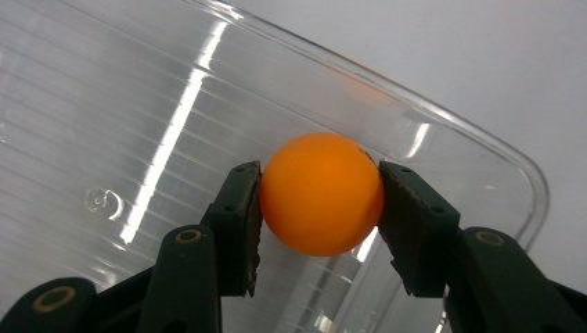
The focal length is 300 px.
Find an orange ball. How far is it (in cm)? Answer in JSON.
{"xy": [320, 196], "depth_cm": 7.5}
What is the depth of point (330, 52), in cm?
14.5
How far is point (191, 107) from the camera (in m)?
0.145
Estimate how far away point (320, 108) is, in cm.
14.7
